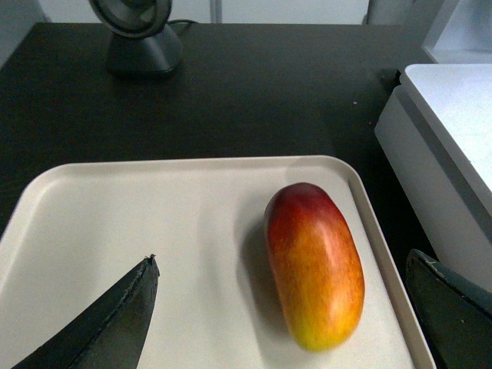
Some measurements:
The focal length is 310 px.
Q1. how far the beige tray from gripper fingers
(Unit: cm) Leave out the unit.
A1. 22.1

Q2. Figure out whether the mango lies left or right of the hand.
A2. right

Q3. What's the approach distance from the fingertips to the mango? (Unit: cm) Leave out the unit.
A3. 7.0

